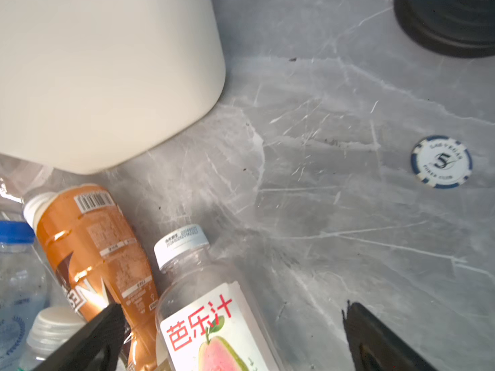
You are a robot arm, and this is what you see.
In photo terms, if a rope tied to the poker chip located at (441, 159) is pulled leftwards, does the poker chip located at (441, 159) move away from the centre or toward the centre?
A) away from the centre
B) toward the centre
B
To guard the blue cap located at (12, 232) against a sideways collision with the poker chip located at (441, 159), on which side of the blue cap located at (12, 232) should a bumper go, right or left?
A) left
B) right
B
On a round trip from its current spot to the blue cap located at (12, 232) and back, does the gripper's return leg head left in the camera view?
A) yes
B) no
B
Taking the top-left corner as the origin, which would have the minimum y pixel coordinate, the blue cap located at (12, 232) or the poker chip located at (441, 159)?
A) the poker chip
B) the blue cap
A
